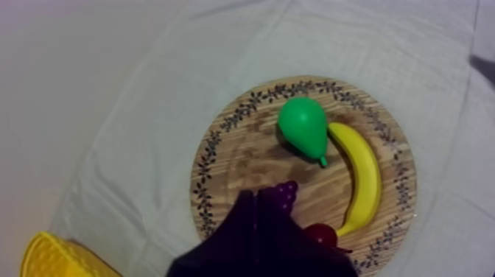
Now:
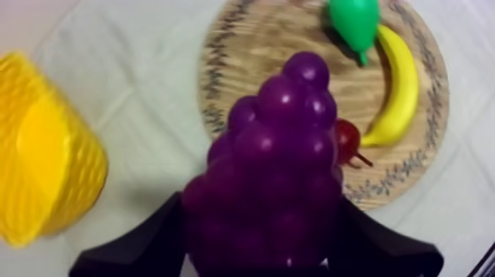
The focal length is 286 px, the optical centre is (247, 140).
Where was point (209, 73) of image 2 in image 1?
[201, 215]
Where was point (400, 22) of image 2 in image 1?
[350, 109]
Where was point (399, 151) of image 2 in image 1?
[377, 225]
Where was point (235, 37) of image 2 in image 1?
[212, 179]
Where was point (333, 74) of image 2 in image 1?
[301, 184]
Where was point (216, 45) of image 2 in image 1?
[199, 190]
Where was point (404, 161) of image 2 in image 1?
[384, 232]
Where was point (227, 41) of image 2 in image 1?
[207, 184]
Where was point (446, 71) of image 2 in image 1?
[404, 136]
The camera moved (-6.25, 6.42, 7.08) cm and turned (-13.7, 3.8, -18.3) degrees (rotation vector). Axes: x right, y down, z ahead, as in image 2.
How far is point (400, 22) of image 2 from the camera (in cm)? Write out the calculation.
In image 1: (350, 109)
Lens distortion: too large to triangulate
Depth ≈ 32.2 cm
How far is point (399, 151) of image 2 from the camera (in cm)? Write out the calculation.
In image 1: (377, 225)
Lens distortion: too large to triangulate
Depth ≈ 31.2 cm
